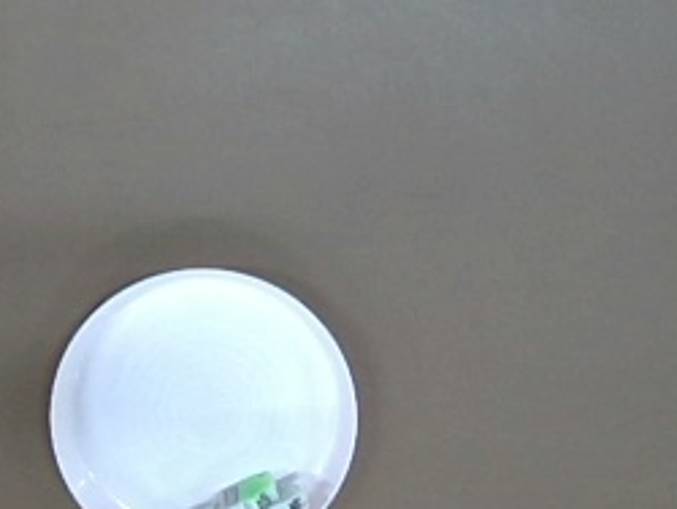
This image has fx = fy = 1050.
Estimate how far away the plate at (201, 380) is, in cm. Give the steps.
True size ≈ 18.3 cm
Edges: (52, 418), (356, 418)
Apparent size = 356 − 52 = 304 px
Depth = focal length × true size ÷ apparent size = 1050 × 18.3 ÷ 304 = 63.2 cm
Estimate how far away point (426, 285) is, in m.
0.634
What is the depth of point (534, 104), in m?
0.621
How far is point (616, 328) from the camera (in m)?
0.634
